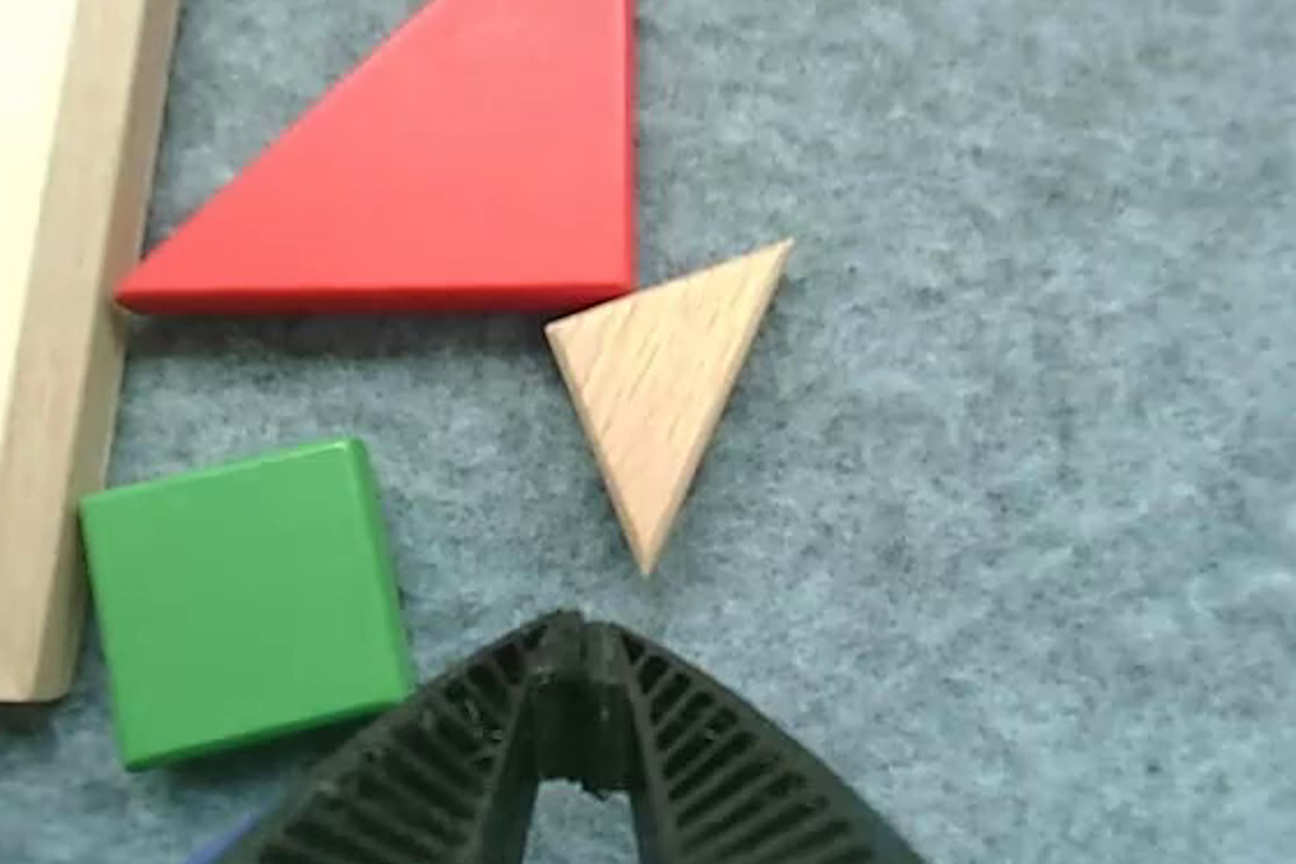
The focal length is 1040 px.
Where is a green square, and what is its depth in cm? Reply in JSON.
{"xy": [243, 576], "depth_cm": 12.8}
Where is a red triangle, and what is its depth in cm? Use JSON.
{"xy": [458, 176], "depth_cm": 13.7}
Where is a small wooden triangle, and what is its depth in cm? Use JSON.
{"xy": [648, 361], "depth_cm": 13.1}
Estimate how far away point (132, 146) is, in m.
0.141
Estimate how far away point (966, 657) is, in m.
0.136
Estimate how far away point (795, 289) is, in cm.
14.4
